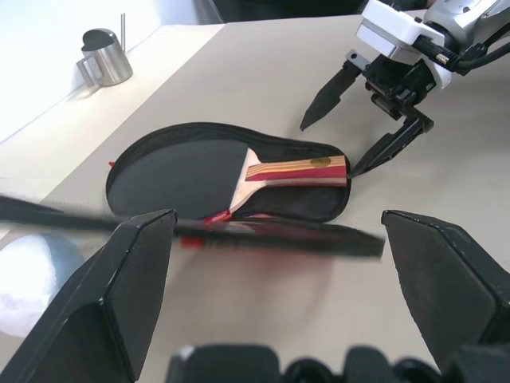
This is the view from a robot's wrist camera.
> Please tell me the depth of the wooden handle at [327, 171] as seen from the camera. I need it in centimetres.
30.1
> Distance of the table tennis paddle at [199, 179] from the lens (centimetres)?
34.7
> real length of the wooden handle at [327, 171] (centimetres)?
10.1
